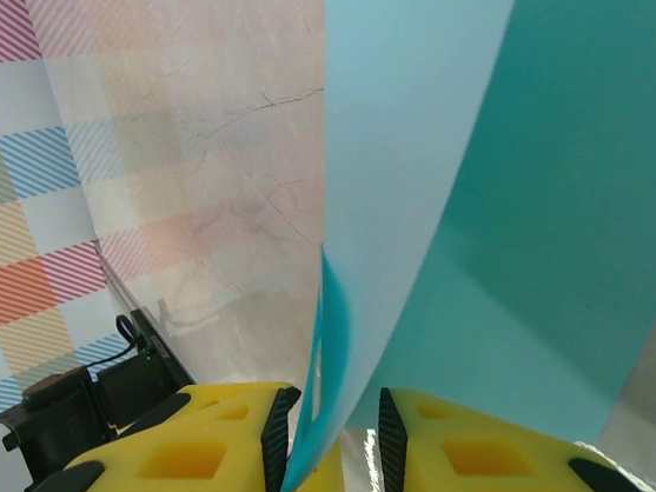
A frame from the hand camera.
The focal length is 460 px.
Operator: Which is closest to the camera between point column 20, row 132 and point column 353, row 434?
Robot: Point column 353, row 434.
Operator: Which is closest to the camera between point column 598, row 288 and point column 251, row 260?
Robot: Point column 598, row 288.
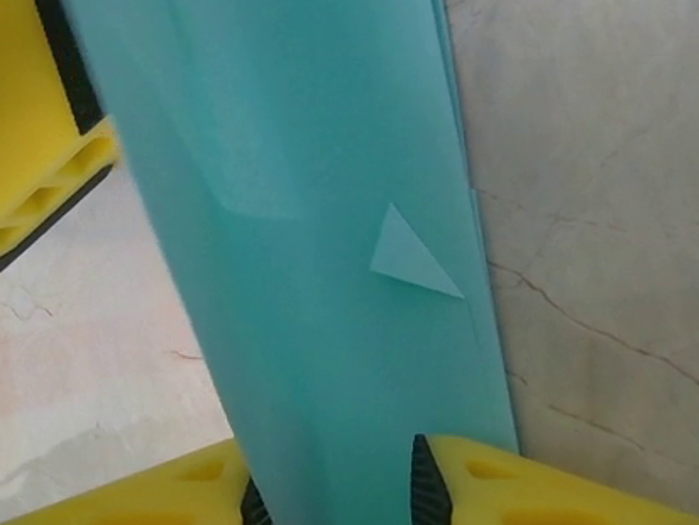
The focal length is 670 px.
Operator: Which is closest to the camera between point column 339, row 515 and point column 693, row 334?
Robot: Point column 693, row 334.
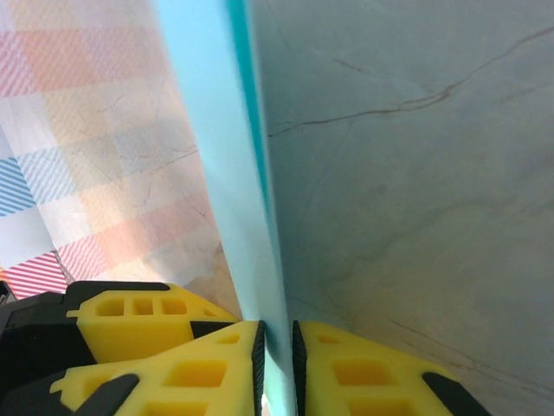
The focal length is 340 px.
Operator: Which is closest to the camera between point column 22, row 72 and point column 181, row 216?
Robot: Point column 181, row 216.
